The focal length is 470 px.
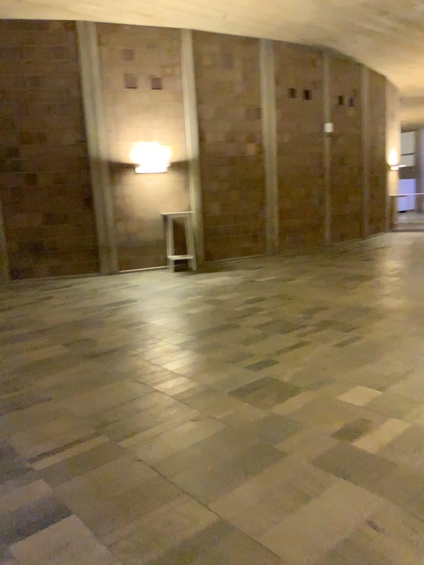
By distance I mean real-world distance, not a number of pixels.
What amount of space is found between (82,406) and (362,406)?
187 cm

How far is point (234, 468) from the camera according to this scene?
240 cm

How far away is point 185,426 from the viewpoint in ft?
9.43

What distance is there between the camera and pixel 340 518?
198cm

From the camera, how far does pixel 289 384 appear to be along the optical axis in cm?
342

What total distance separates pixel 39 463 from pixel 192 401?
106cm

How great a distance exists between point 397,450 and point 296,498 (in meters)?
0.70

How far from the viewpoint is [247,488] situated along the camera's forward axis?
2.23 meters

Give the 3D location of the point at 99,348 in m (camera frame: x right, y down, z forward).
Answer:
(-1.07, 0.69, 4.49)

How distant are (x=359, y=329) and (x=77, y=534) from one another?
3415 millimetres

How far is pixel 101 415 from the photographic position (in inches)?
121

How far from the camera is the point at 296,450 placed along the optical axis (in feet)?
8.32

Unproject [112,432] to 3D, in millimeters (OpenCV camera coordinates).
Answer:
(-594, 944, 2838)

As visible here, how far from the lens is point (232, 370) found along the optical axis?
12.3 feet

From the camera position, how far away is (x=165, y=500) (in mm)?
2168

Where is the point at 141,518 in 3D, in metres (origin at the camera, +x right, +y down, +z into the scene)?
(-0.31, 1.06, 2.06)
